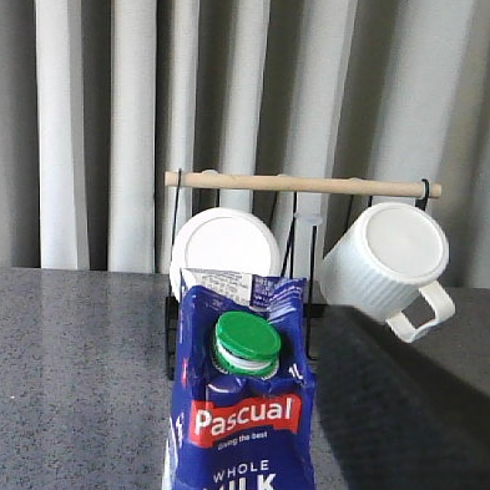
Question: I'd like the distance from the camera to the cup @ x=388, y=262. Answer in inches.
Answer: approximately 19.0 inches

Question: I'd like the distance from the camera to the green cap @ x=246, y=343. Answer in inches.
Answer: approximately 10.5 inches

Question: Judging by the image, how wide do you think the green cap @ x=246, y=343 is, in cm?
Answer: approximately 2.9 centimeters

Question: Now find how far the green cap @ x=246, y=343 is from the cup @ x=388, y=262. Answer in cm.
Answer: approximately 25.9 centimeters

